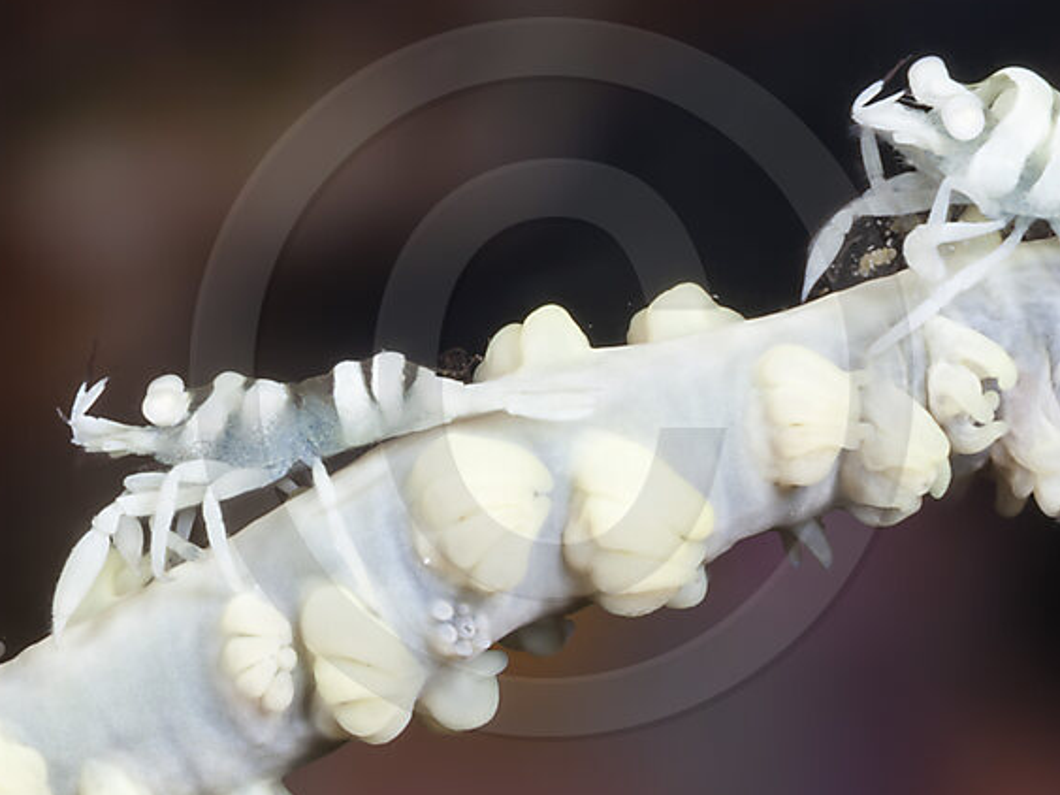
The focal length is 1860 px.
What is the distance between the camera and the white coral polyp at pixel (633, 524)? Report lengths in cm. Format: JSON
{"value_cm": 4.7}
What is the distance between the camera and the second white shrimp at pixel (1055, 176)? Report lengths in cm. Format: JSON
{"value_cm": 4.9}
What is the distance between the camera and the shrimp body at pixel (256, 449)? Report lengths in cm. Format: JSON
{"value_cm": 5.2}
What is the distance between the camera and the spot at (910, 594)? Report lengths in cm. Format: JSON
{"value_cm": 6.4}
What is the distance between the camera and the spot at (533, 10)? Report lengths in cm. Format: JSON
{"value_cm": 6.4}
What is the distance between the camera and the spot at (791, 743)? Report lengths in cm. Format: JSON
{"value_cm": 6.4}
